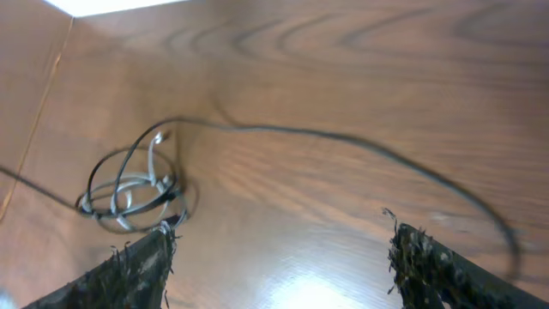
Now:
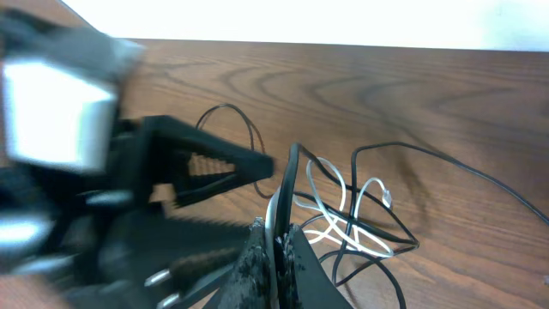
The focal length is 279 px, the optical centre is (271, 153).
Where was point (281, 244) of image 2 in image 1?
on the gripper
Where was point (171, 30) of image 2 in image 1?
[118, 0]
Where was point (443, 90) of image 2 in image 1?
[356, 22]
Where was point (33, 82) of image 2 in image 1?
out of view
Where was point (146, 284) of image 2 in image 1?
out of view
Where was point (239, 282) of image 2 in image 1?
on the gripper
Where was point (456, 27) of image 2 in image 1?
out of view
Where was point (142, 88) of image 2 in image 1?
[104, 64]
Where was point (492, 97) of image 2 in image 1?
[405, 22]
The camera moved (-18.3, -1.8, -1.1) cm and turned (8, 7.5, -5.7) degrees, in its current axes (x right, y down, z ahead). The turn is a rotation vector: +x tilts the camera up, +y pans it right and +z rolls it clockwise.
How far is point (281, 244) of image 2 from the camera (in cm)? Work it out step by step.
Match in image 1: it moves with the camera, so can't triangulate
Estimated depth ≈ 8.5 cm
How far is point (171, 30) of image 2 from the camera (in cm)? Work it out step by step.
Match in image 1: (118, 0)
Lens distortion: small
Without the rotation = (118, 0) rotated by (-8, -7.5, 5.7) degrees = (95, 22)
Shift in x = 95 − 171 = -76 px
Pixels from centre = 95 − 271 = -176 px
Depth = (focal length × move right − pixels from centre × move ahead) ÷ shift = (279 × (-18.3) − (-176) × (-1.1)) ÷ (-76) = (-5105.7 − 193.6) ÷ (-76) = -5299.3 ÷ (-76) = 69.7 cm
